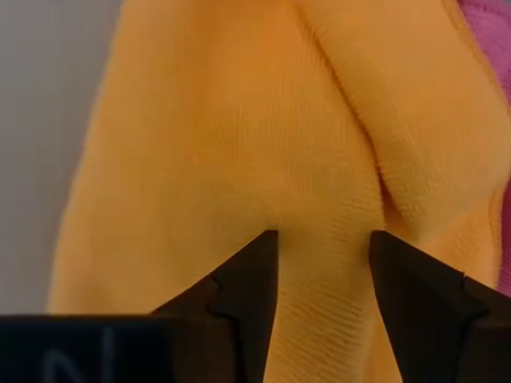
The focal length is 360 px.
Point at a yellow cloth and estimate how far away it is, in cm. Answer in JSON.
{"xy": [304, 117], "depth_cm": 10.8}
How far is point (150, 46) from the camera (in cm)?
10.8
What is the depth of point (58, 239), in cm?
11.5
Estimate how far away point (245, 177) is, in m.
0.110
